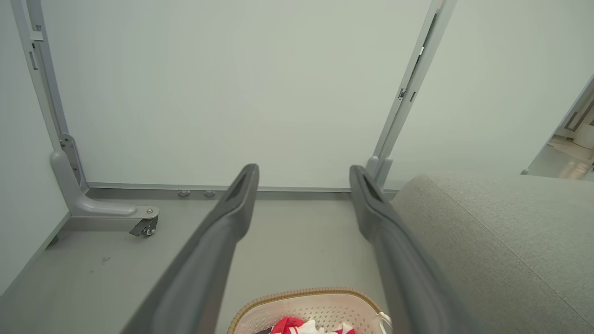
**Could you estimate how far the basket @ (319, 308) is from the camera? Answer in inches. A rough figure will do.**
18

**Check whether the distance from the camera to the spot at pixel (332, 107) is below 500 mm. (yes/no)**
No.

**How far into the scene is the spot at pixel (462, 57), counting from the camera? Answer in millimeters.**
724

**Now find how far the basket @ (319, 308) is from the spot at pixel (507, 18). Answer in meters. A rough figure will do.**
1.00

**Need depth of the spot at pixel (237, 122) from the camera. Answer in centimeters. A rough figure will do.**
67

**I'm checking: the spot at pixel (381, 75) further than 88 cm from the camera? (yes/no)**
No.

